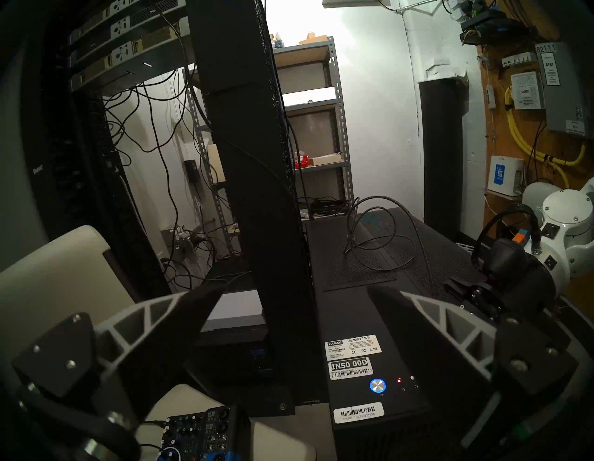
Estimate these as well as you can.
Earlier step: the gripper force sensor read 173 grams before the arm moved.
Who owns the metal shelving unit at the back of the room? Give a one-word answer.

Unknown

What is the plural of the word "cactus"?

The plural of "cactus" is "cacti" or "cactuses".

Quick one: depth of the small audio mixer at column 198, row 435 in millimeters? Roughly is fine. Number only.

338

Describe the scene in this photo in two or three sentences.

A cluttered equipment room is seen from between two dark gripper fingers, with a tall black rack, hanging cables and a metal shelving unit against a white wall. A black case with labels and a glowing button sits at the front, near a small panel of knobs. On the right, a white and black robot arm stands in front of a wooden board holding electrical boxes and a yellow cable.

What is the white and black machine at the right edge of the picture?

A robot arm

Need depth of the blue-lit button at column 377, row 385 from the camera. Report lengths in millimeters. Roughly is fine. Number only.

227

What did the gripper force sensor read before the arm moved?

The gripper force sensor read 173 grams.

